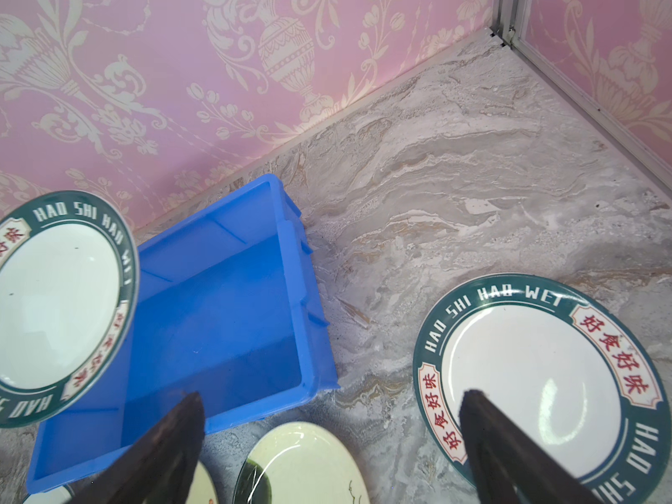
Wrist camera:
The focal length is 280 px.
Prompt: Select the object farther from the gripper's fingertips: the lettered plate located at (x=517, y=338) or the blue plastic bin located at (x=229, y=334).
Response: blue plastic bin

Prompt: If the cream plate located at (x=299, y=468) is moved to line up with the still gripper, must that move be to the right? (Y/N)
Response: Y

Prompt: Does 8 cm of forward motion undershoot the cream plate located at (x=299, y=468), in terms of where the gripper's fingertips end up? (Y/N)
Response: Y

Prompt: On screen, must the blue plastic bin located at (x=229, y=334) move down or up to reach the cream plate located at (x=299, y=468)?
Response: down

